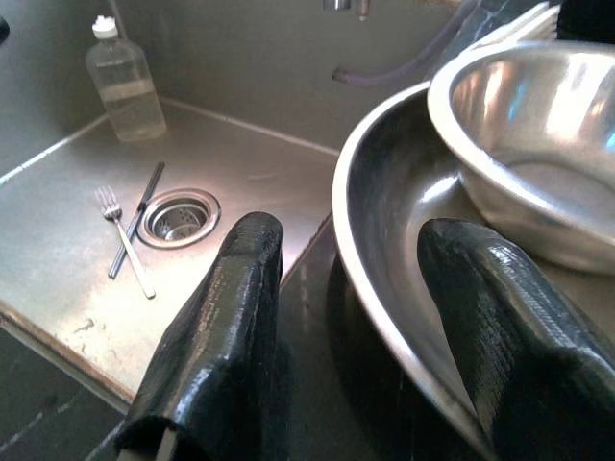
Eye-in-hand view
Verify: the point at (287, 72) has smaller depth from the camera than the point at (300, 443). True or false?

false

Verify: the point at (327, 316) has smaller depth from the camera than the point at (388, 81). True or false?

true

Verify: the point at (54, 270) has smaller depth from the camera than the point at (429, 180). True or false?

false

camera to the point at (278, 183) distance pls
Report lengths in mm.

508

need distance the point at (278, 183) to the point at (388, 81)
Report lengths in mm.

186

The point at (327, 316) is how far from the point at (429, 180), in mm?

74

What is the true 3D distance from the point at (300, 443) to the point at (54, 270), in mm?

428

